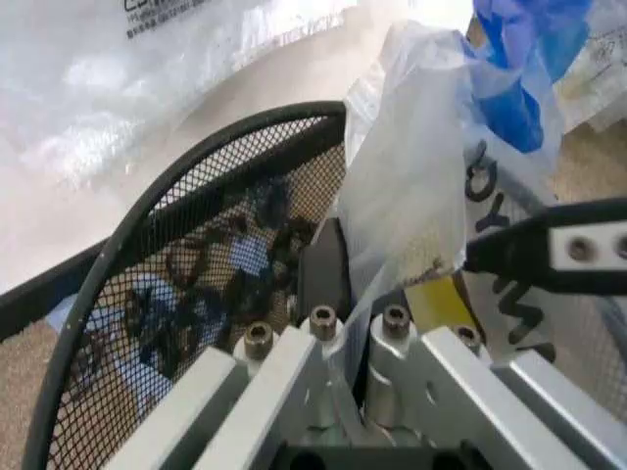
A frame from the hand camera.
Where in the image do you see the trash bin, and how far from the camera (in centimetres)?
(x=147, y=246), 43.8 cm
How far away does the surface at (x=510, y=92) sit from the point where this was shot?
The surface at (x=510, y=92) sits about 11.5 cm away.
